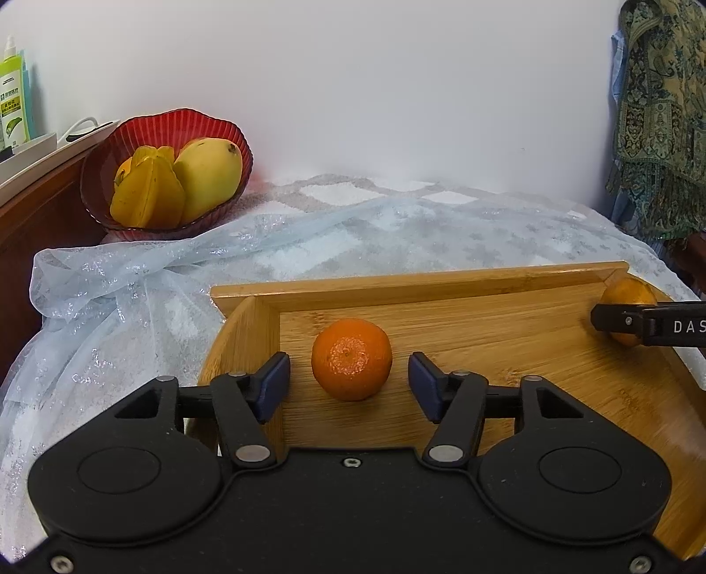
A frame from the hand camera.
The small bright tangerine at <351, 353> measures 3.9 centimeters across.
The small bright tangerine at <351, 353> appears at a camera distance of 14.8 centimeters.
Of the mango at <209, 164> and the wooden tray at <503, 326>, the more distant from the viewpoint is the mango.
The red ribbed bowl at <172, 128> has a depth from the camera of 36.8 centimeters.
